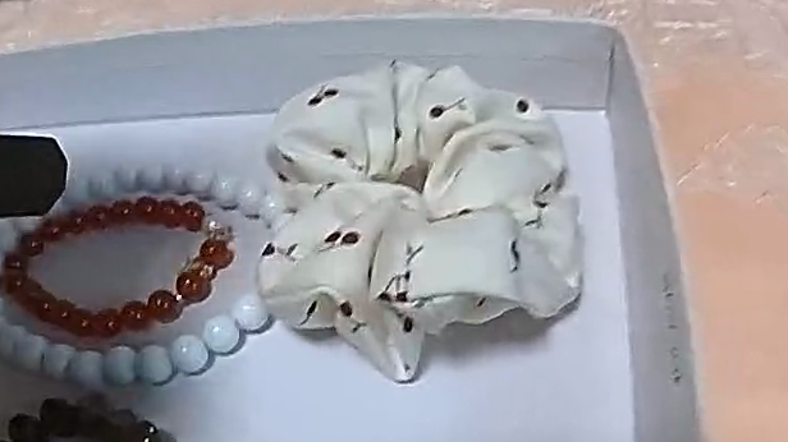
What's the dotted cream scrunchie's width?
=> 68 millimetres
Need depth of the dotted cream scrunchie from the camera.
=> 189 millimetres
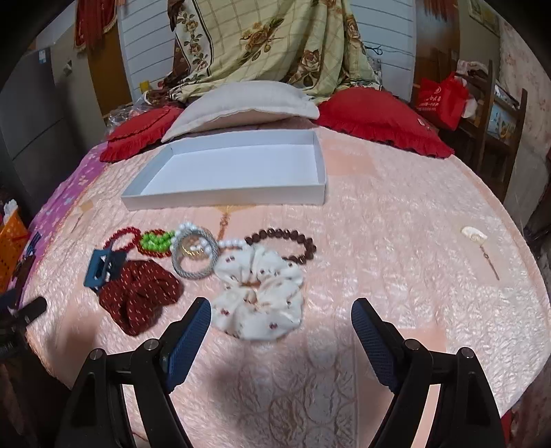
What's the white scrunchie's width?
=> 66 millimetres
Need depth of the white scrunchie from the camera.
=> 149 millimetres
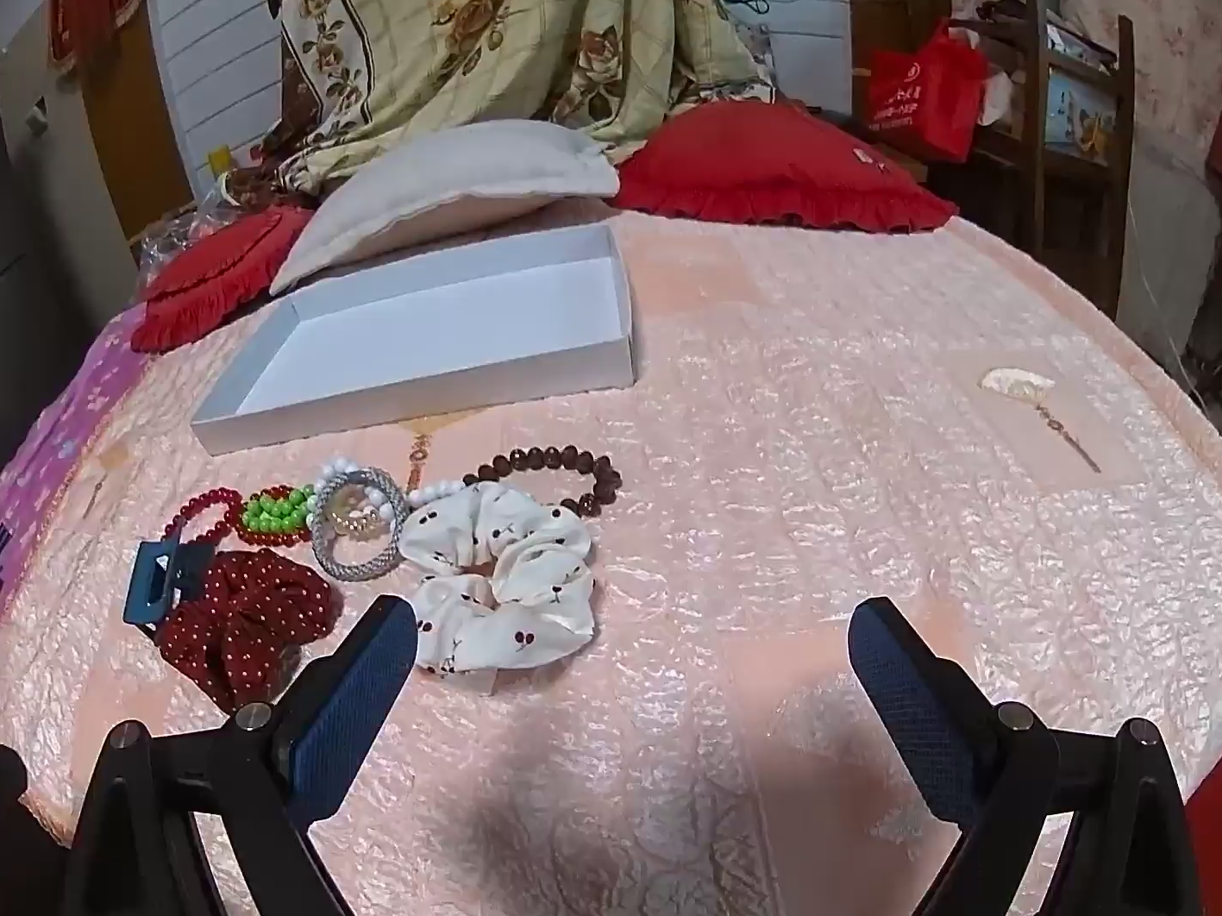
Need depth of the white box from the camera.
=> 391 millimetres
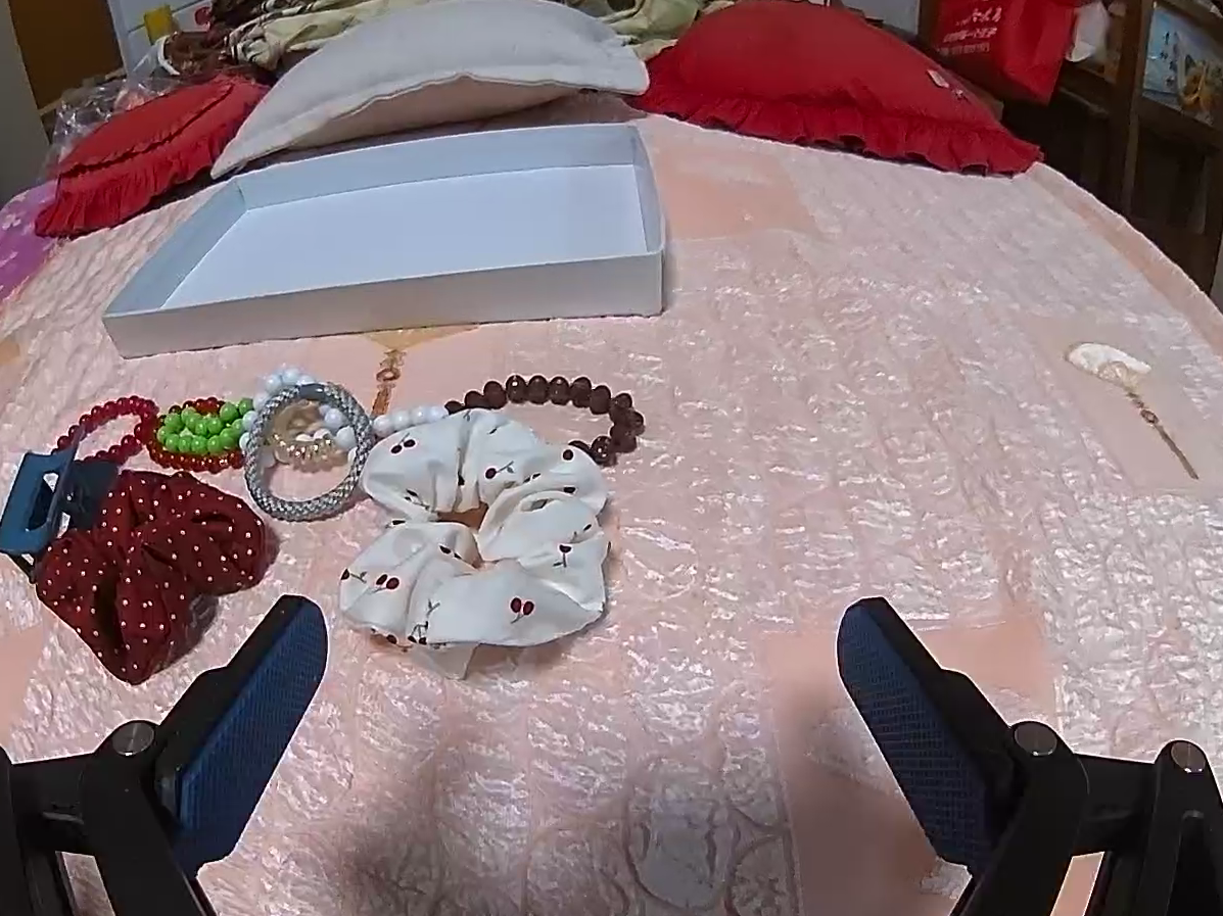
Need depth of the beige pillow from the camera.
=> 473 millimetres
